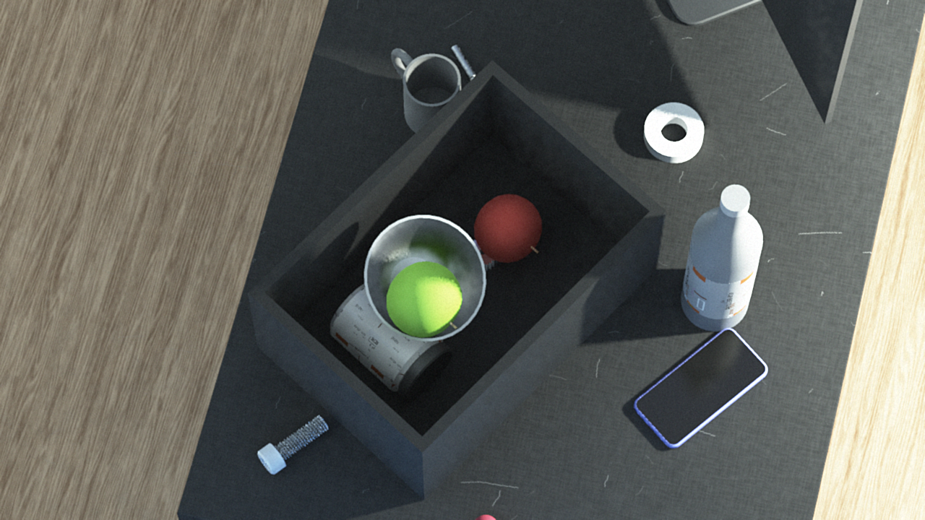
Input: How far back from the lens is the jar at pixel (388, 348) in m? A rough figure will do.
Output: 3.5 meters
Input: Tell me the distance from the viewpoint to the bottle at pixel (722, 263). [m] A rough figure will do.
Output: 3.4 meters
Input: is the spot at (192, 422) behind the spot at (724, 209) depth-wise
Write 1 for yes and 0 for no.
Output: 1
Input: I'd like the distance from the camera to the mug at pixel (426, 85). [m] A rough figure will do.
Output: 3.7 meters
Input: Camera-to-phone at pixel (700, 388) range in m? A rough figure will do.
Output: 3.6 meters
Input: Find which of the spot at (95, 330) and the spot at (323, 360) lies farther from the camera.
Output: The spot at (95, 330)
